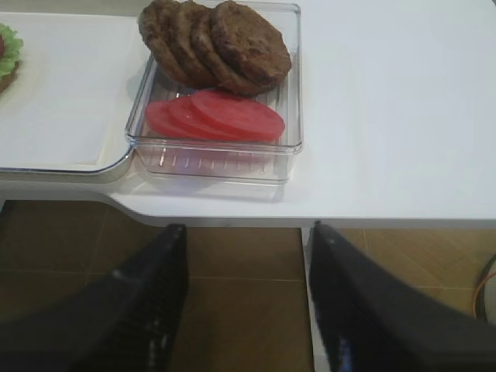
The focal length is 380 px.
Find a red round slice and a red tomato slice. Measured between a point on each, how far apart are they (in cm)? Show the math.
Red round slice: pixel (245, 118), depth ~ 31.6 cm
Red tomato slice: pixel (157, 115), depth ~ 30.0 cm
Difference in the image plane ~ 6.9 cm
Depth difference = 31.6 - 30.0 = 1.6 cm
Straight-line distance = sqrt(difference in the image plane**2 + depth difference**2) = sqrt(6.9**2 + 1.6**2) = 7.1 cm
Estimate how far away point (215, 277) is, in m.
1.084
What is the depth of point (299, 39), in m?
0.383
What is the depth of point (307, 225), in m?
0.312
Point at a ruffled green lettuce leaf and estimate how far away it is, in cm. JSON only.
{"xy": [12, 44], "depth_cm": 37.9}
